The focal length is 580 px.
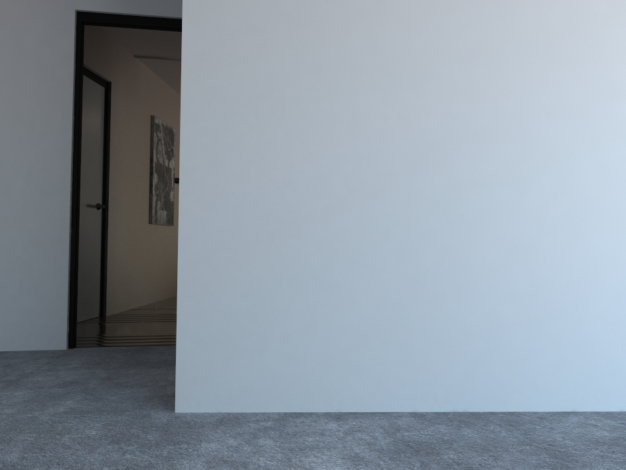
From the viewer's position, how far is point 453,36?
2266 mm

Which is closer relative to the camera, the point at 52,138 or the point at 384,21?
the point at 384,21

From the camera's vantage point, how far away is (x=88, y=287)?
202 inches

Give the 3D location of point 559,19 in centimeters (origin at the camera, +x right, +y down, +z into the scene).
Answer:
(98, -86, 224)

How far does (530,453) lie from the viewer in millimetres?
1776

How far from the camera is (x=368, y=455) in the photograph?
1.80 metres

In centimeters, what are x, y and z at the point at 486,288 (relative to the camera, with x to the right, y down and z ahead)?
(68, 21, 224)

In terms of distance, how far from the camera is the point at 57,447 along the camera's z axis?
6.40 feet

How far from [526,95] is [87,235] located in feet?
13.1

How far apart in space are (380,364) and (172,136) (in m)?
5.46

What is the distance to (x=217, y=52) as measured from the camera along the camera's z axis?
2.32 meters

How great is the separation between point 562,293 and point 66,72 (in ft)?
10.4

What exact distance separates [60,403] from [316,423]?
108 cm

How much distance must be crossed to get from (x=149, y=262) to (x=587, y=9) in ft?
17.1

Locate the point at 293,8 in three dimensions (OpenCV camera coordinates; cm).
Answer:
(-7, -89, 231)

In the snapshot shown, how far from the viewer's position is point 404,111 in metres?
2.27

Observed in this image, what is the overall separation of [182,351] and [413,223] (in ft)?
3.35

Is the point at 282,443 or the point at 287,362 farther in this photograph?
the point at 287,362

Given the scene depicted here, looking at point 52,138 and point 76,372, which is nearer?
point 76,372

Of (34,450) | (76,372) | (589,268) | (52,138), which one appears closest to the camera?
(34,450)

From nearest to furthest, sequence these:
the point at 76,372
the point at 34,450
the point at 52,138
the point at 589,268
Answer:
the point at 34,450, the point at 589,268, the point at 76,372, the point at 52,138

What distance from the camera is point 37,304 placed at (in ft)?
12.2

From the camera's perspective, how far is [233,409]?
2.30 m
